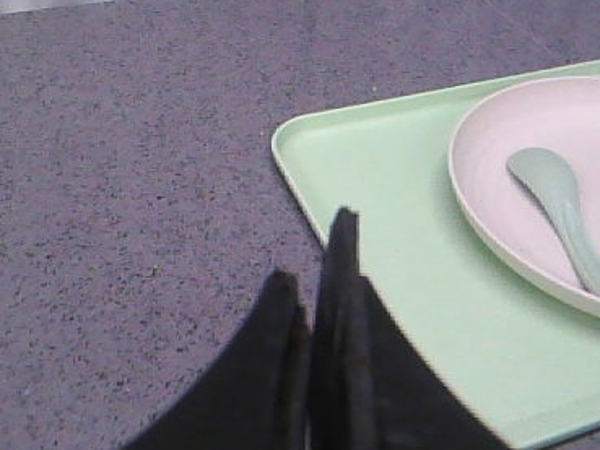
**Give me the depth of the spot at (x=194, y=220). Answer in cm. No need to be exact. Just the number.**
47

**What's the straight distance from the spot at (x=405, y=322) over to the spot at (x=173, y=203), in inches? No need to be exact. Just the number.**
6

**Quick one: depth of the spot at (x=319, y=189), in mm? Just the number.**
490

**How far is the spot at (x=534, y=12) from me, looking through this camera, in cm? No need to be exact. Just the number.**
69

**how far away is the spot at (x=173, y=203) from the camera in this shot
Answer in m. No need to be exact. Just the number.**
0.48

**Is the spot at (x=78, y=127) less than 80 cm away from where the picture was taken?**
yes

